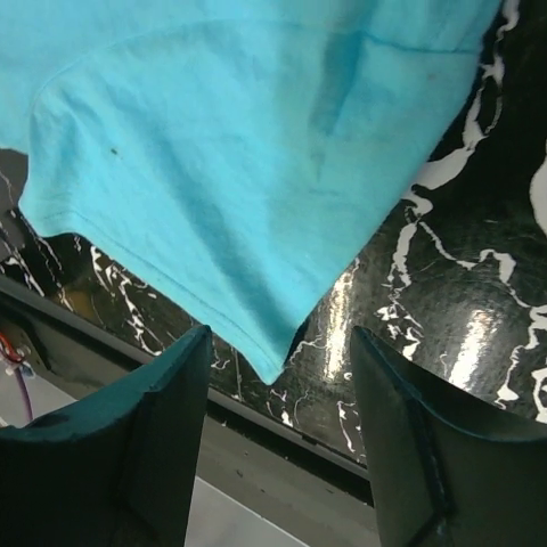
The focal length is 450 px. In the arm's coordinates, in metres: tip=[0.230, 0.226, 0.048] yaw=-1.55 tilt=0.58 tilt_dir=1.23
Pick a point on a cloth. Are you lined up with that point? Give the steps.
Cloth: at (228, 143)
Where the gripper would land: (331, 275)
Offset right in the image ≈ -0.040 m
Offset up in the image ≈ 0.048 m
Image right, in the arm's axes = (cos(yaw), sin(yaw)) = (cos(-1.55), sin(-1.55)) = (0.021, -1.000)
Image up, in the arm's axes = (-sin(yaw), cos(yaw)) = (1.000, 0.021)
Move = offset right * image right + offset up * image up = -0.040 * (0.021, -1.000) + 0.048 * (1.000, 0.021) = (0.047, 0.041) m
New position = tip + move = (0.230, 0.226) + (0.047, 0.041) = (0.277, 0.267) m
Distance to move = sqrt(0.047^2 + 0.041^2) = 0.062 m
Lined up (within 0.02 m)? 0.062 >= 0.02, so no
